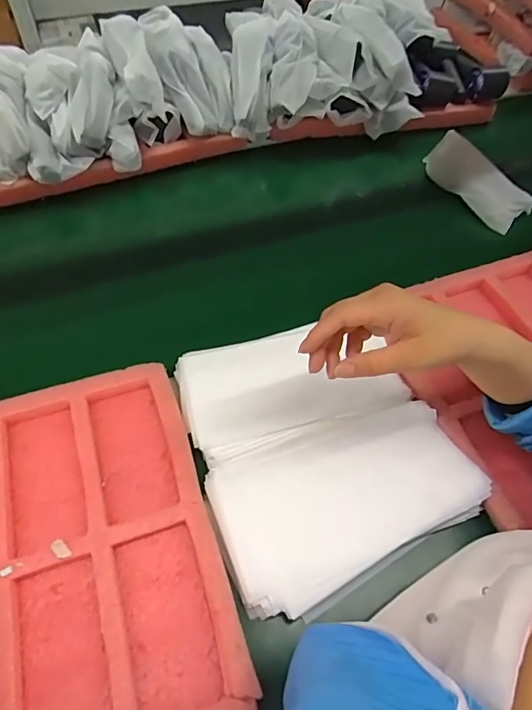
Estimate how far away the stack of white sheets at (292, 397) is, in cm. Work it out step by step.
Edges: (191, 439), (400, 379)
Actual span ≈ 23.5 cm
Apparent span = sqrt((400 - 191)^2 + (439 - 379)^2) = 217 px
Focal length ≈ 480 px
Distance = focal length * actual span / apparent span = 480 * 23.5 / 217 = 52.0 cm
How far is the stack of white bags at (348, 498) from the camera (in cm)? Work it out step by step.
Edges: (230, 565), (487, 476)
Actual span ≈ 25.7 cm
Apparent span = sqrt((487 - 230)^2 + (565 - 476)^2) = 272 px
Distance = focal length * actual span / apparent span = 480 * 25.7 / 272 = 45.4 cm
